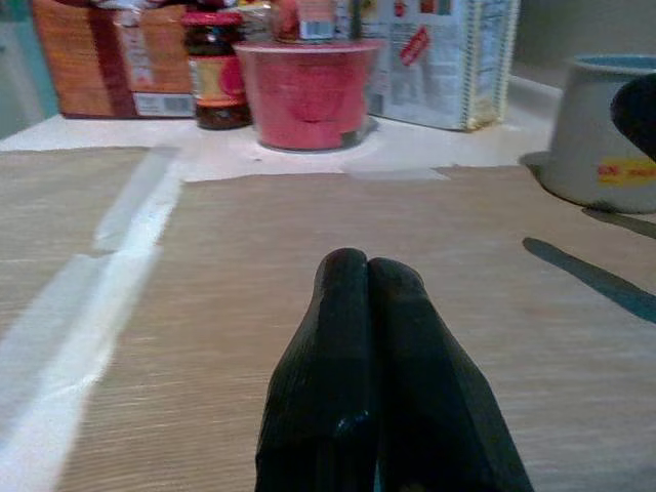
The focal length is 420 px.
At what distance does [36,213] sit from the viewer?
0.259 metres

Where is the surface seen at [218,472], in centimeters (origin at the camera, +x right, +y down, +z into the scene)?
(-3.2, 6.3, 11.5)

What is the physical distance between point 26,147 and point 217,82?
0.619 ft

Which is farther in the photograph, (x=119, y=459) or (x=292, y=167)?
(x=292, y=167)

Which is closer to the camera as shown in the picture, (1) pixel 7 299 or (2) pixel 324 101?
(1) pixel 7 299

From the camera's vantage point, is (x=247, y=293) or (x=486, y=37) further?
(x=486, y=37)

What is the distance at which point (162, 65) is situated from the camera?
44.7 centimetres

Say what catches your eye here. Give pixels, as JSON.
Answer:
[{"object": "mug", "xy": [606, 132]}]

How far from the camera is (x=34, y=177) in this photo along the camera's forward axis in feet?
1.027

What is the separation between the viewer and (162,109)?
18.60 inches

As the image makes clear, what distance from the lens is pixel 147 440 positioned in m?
0.123

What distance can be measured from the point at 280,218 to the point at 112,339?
0.117 metres

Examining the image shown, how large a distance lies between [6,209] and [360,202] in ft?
0.741

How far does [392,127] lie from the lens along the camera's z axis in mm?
437

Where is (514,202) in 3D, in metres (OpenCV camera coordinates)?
(0.117, -0.027, 0.267)

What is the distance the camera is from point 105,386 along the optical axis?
0.140m

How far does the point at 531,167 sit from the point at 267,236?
0.222 metres

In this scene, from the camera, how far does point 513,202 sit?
267mm
